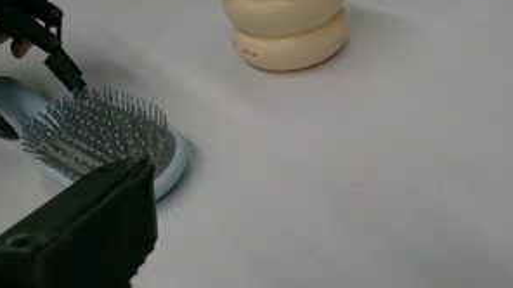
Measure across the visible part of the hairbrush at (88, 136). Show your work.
True size ≈ 11.2 cm
Edges: (21, 128), (188, 150)
Apparent size = √((188 − 21)² + (150 − 128)²) = 168 px
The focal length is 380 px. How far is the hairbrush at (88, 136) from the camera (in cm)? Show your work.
Depth = focal length × true size ÷ apparent size = 380 × 11.2 ÷ 168 = 25.3 cm
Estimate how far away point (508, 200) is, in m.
0.20
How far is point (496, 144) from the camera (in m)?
0.23
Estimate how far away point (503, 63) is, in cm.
28.7
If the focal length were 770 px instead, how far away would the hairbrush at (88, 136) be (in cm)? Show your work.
Depth = focal length × true size ÷ apparent size = 770 × 11.2 ÷ 168 = 51.3 cm
